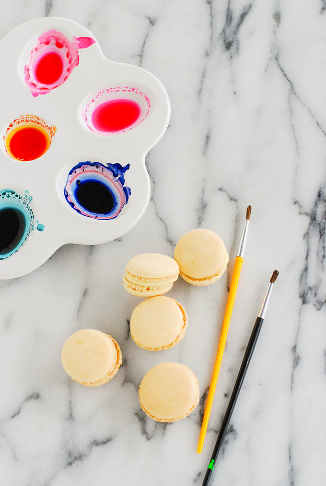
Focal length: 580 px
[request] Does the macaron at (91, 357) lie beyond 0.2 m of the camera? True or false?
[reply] true
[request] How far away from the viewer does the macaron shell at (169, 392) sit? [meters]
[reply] approximately 0.387 m
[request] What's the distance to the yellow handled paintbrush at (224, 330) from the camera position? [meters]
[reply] approximately 0.414 m
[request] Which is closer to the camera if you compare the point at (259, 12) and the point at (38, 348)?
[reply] the point at (38, 348)
